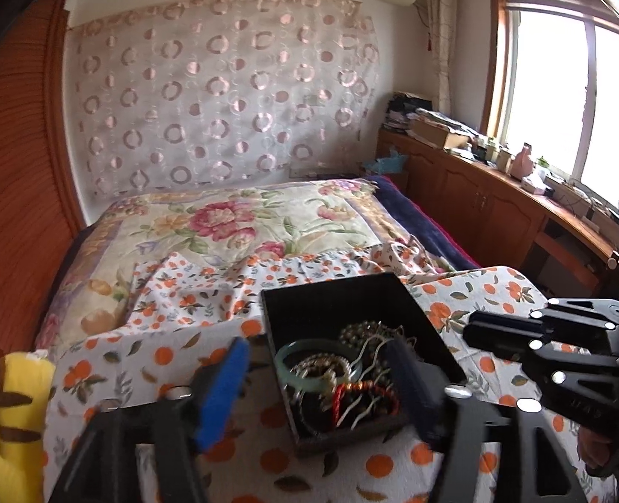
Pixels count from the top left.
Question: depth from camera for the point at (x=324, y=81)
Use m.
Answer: about 1.7 m

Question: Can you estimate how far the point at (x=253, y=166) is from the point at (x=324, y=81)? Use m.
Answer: about 0.8 m

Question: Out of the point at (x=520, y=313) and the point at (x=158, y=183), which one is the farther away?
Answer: the point at (x=158, y=183)

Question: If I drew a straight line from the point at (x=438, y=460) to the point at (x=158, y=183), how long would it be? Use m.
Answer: about 2.1 m

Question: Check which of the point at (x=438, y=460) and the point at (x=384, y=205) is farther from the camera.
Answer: the point at (x=384, y=205)

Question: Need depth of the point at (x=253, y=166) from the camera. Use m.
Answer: about 1.9 m

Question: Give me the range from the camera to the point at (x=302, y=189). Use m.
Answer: about 1.2 m

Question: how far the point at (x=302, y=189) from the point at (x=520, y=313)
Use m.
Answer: about 1.1 m

